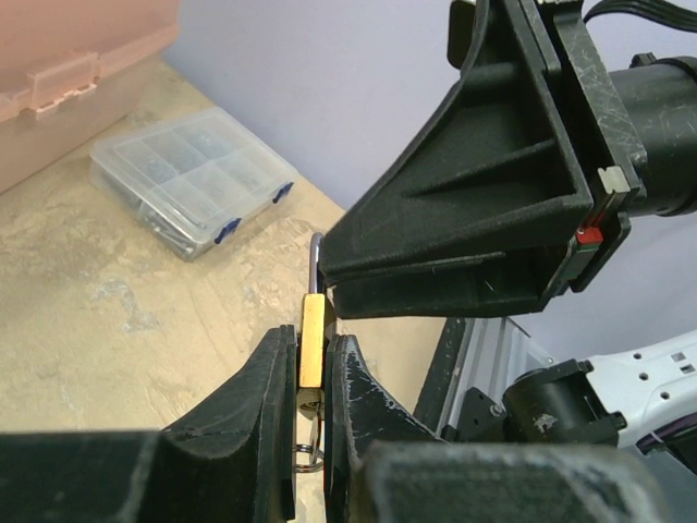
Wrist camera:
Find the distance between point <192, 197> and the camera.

17.4 inches

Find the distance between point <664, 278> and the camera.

23.6 inches

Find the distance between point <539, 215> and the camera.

5.3 inches

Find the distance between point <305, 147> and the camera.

27.6 inches

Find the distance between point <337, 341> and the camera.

5.0 inches

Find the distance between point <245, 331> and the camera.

16.7 inches

